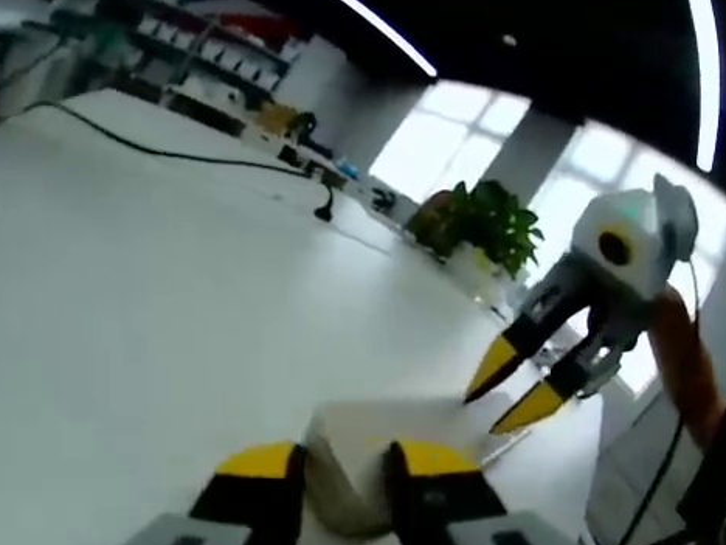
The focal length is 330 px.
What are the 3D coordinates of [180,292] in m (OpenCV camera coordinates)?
(-0.108, 0.010, 0.171)

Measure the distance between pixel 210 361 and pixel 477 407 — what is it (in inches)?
7.21

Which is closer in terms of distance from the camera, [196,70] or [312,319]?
[312,319]

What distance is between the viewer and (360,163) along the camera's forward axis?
14.633 ft

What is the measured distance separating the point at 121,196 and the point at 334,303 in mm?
219

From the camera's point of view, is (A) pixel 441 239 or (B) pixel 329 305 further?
(A) pixel 441 239

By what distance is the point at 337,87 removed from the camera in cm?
468.4

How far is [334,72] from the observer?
14.840ft

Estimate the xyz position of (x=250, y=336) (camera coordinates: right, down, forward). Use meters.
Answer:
(-0.066, 0.037, 0.181)

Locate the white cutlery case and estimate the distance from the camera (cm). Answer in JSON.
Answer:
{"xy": [357, 466], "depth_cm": 10.2}

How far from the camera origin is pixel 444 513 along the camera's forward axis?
0.191ft

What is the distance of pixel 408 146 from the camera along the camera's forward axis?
393.2 centimetres

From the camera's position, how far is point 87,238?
147 millimetres

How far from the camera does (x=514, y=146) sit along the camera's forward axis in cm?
284.1

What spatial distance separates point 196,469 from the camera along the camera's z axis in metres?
0.09

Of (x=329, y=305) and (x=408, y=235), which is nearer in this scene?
(x=329, y=305)

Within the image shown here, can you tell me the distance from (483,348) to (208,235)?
1.480 ft

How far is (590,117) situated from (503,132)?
3.285 ft
